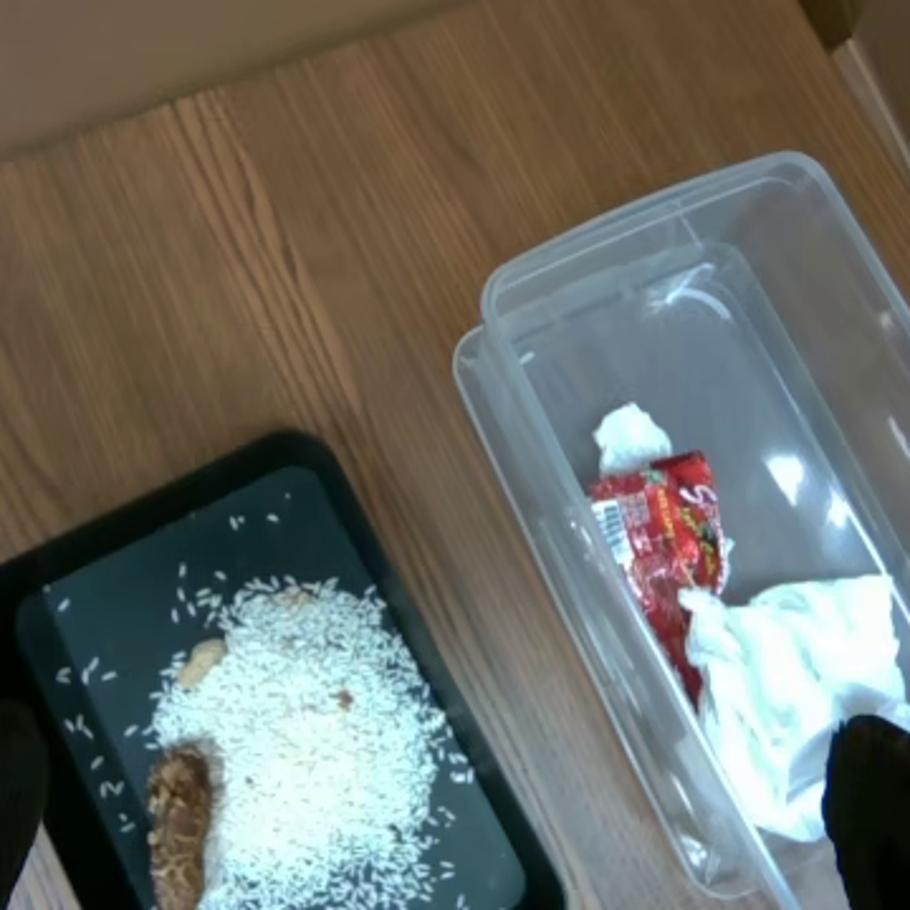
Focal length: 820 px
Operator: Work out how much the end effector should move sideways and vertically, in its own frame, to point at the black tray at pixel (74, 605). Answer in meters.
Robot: 0.179 m left, 0.169 m down.
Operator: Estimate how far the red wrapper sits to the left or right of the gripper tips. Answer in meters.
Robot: 0.108 m right.
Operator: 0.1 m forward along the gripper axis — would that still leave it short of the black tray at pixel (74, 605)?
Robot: Yes.
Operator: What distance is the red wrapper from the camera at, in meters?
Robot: 0.408 m.
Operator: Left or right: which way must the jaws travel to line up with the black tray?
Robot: Left.
